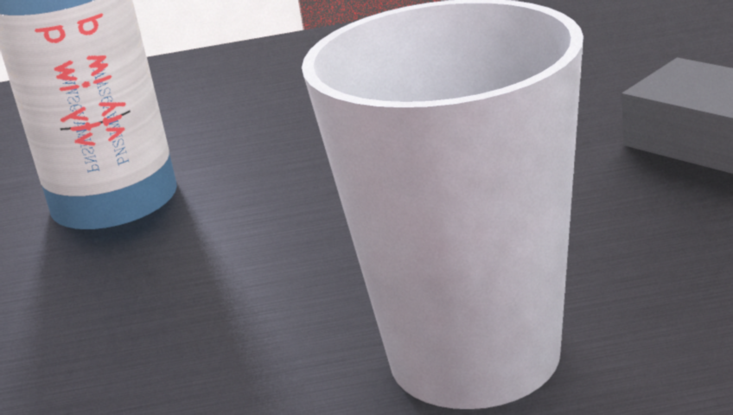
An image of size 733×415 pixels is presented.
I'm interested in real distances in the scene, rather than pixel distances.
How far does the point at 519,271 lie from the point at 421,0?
1616 mm

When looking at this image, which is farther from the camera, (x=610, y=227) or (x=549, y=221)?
(x=610, y=227)

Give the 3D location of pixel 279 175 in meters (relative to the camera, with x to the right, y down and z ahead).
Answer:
(-0.036, -0.013, 0.472)

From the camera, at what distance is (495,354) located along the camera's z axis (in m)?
0.315

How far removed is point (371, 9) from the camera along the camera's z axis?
1874 millimetres

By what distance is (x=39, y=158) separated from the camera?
446 millimetres

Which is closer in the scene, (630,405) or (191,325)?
(630,405)

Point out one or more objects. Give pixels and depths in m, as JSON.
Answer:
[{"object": "cup", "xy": [456, 186], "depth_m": 0.282}]

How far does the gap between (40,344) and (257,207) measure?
10.4 centimetres

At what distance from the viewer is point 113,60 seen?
1.403 feet

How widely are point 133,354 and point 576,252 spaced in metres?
0.151

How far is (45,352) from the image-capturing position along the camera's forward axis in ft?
1.250

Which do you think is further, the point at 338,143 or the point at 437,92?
the point at 437,92

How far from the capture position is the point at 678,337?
0.342 m

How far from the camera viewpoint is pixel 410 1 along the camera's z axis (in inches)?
73.86

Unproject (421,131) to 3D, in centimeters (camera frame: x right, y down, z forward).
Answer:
(1.3, -1.8, 27.4)

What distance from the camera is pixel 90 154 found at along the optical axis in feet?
1.434

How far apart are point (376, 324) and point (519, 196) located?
9.6cm
